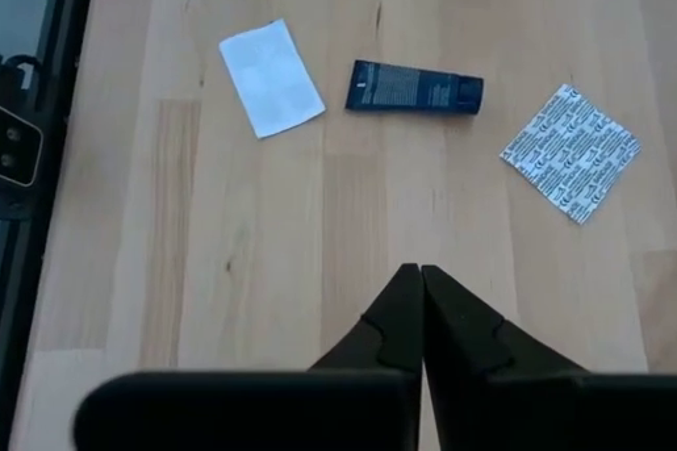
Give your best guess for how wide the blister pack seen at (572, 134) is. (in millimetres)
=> 81
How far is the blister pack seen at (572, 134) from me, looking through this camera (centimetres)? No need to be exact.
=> 35
